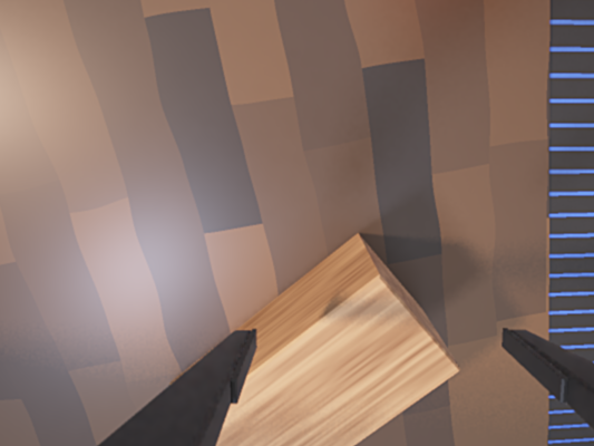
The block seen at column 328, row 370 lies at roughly 142 mm from the camera.
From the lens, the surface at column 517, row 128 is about 163 mm away.
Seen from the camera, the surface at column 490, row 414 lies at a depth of 206 mm.
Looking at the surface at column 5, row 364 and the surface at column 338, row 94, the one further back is the surface at column 5, row 364.
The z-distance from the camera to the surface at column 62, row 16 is 150 mm.
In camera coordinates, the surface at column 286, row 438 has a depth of 150 mm.
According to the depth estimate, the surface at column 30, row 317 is 185 mm from the camera.
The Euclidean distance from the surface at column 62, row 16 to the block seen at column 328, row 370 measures 163 mm.
